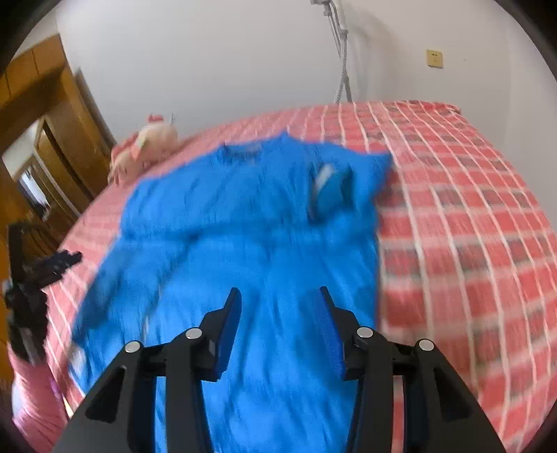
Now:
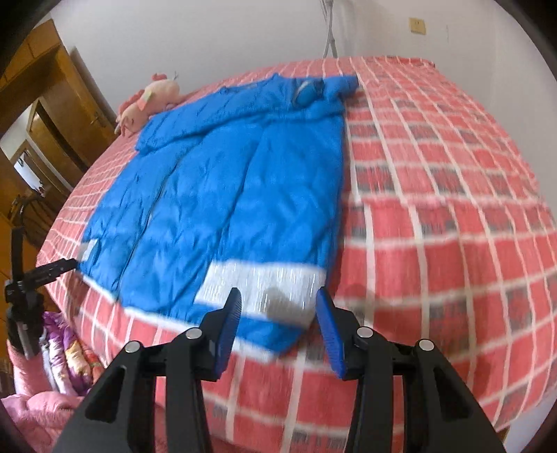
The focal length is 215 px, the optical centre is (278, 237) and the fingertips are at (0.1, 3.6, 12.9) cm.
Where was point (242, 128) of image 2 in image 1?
[239, 251]
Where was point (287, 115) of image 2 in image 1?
[301, 235]
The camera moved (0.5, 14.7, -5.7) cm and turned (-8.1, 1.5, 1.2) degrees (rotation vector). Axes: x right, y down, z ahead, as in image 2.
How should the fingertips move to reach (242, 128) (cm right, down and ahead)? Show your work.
Match in image 1: (239, 251)
Lens distortion: too large to triangulate
Depth by eye ≈ 28.7 cm
Right of the camera ≈ -5.4 cm
Down from the camera ≈ -16.2 cm
Offset = (right, down, depth) - fingertips = (-5.4, -16.2, 28.7) - (0.1, 3.6, 12.9) = (-5.5, -19.8, 15.8) cm
Between the fingers? no
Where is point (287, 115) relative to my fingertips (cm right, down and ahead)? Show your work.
Match in image 1: (301, 235)
Lens distortion: too large to triangulate
Depth by eye ≈ 28.2 cm
Right of the camera ≈ 1.3 cm
Down from the camera ≈ -18.2 cm
Offset = (right, down, depth) - fingertips = (1.3, -18.2, 28.2) - (0.1, 3.6, 12.9) = (1.2, -21.8, 15.3) cm
Between the fingers? no
